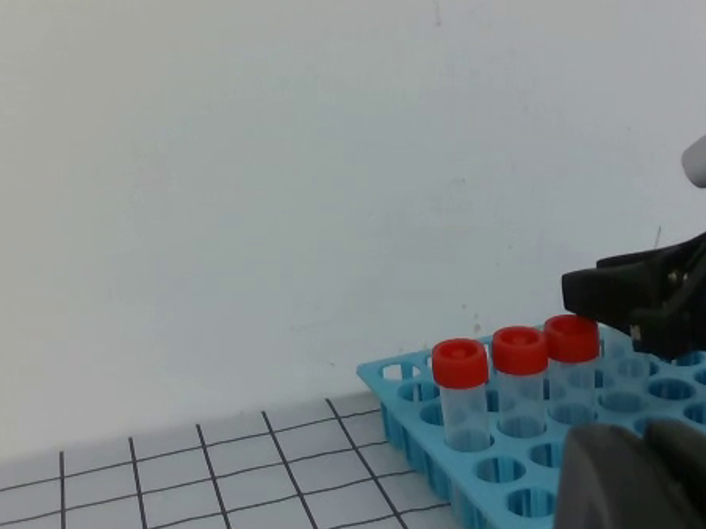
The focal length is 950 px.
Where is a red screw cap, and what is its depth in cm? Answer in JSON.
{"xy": [457, 357], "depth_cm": 53.1}
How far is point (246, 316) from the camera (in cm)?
64.8
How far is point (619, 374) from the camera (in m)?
0.56
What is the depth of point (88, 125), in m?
0.59
